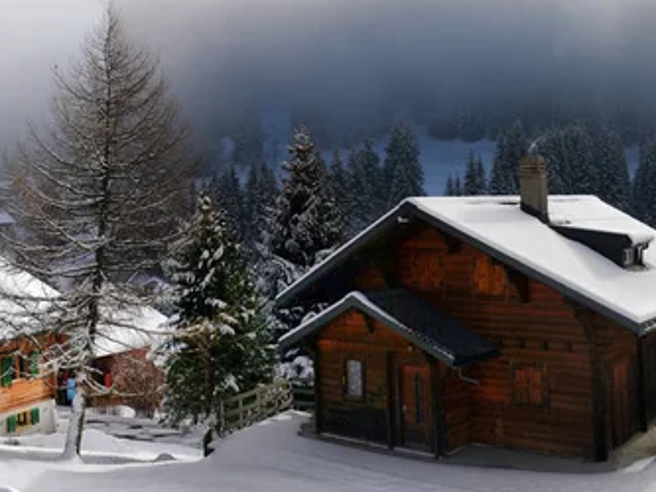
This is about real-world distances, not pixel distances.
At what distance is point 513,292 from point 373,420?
504 cm

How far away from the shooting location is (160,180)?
26.0 meters

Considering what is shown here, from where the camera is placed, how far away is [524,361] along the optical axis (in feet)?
75.2

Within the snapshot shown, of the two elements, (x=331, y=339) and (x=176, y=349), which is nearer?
(x=331, y=339)

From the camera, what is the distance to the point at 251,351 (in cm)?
3864

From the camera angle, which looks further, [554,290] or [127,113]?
[127,113]

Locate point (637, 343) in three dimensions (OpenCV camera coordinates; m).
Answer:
(8.41, 2.65, 24.42)

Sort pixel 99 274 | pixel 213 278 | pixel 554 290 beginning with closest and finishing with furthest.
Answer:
pixel 554 290 → pixel 99 274 → pixel 213 278

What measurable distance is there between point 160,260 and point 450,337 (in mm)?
8951

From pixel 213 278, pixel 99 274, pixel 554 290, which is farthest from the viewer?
pixel 213 278

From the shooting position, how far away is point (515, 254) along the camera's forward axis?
21.7 m

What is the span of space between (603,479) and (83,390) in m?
14.9

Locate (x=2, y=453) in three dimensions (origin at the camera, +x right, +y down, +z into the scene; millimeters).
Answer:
(-10450, 6683, 28003)

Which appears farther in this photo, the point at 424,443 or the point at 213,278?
the point at 213,278

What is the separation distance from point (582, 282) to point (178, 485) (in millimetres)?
10600

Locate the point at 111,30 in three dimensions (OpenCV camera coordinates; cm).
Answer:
(-643, -640, 2591)

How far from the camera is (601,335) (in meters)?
21.9

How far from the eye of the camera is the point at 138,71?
85.6ft

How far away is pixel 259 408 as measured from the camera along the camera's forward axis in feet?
107

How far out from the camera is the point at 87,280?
25.7 metres

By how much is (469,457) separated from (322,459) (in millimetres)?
3747

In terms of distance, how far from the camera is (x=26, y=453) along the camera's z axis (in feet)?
93.5

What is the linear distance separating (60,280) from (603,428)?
16381 millimetres
